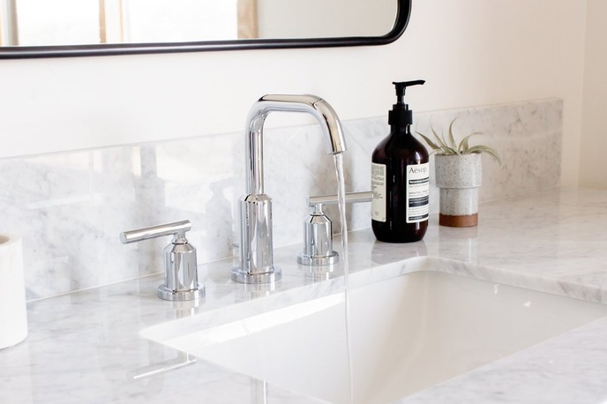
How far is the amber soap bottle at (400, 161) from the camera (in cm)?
128.6
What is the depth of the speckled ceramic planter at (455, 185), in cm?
138.7
